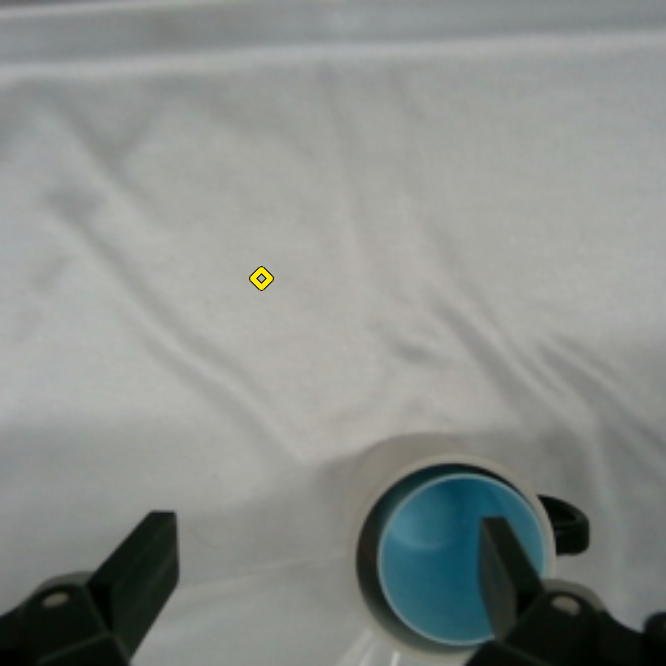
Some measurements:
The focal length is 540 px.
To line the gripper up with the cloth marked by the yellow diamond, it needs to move 5.0 centimetres left.
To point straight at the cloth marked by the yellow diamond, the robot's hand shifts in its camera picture up.
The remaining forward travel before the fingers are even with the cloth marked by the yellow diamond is 16.3 centimetres.
